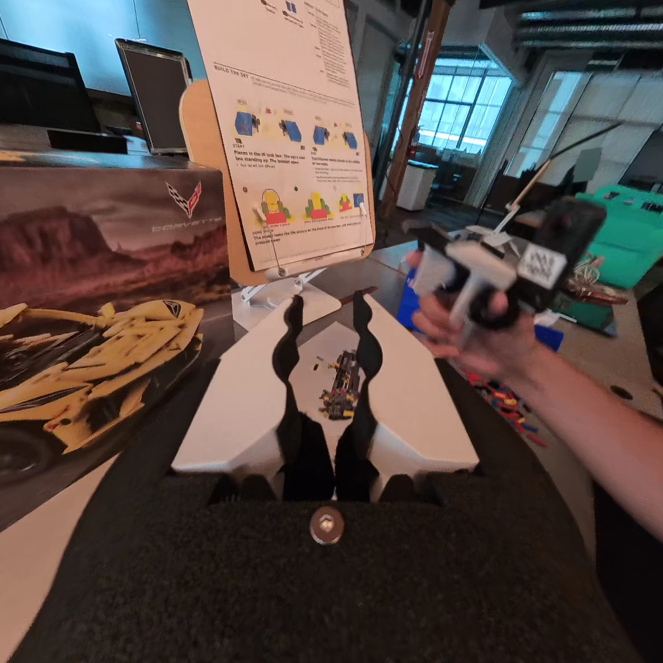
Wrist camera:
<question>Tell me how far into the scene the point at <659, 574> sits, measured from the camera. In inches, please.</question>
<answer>10.4 in.</answer>
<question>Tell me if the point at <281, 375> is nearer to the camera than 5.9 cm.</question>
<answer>No.</answer>
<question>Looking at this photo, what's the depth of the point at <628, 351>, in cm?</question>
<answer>68.0 cm.</answer>
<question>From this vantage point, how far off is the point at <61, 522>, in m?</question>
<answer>0.237 m.</answer>
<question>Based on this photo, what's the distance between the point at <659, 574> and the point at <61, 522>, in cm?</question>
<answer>54.4 cm.</answer>
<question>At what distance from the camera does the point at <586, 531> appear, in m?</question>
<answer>0.308 m.</answer>
